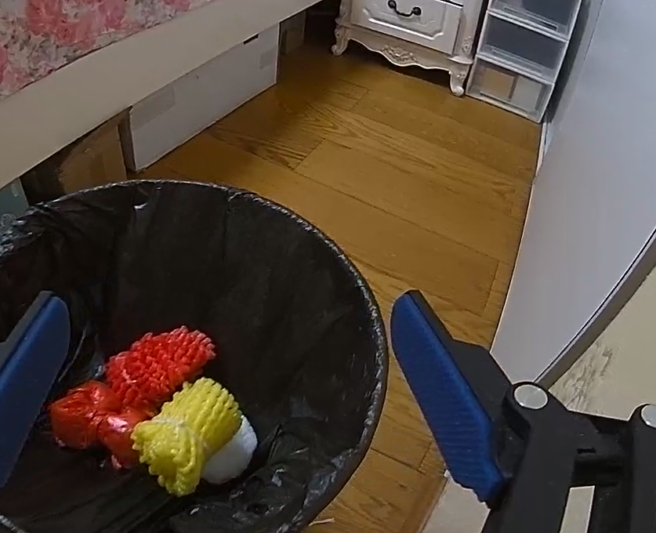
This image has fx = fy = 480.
**Judging from the image, how far is the spot at pixel (137,511) from the spot at pixel (400,47) (cm)?**
173.1

**Which lies at a shorter distance from the camera: the spot at pixel (483,153) or the spot at pixel (24,360)?**
spot at pixel (24,360)

**How far apart, point to point, are the spot at pixel (348,224) and the spot at pixel (483,153) (cm)?**
58.1

**Depth to the spot at pixel (137,511), please. In cm, please.**
23.2

**The spot at pixel (348,224): how much farther than the spot at pixel (116,233) (cm)?**
82.3

**Range to the spot at pixel (235,166) (cm)?**
123.6

**Tell me the distance from the camera to the spot at pixel (400,47). In cm, please.**
164.1

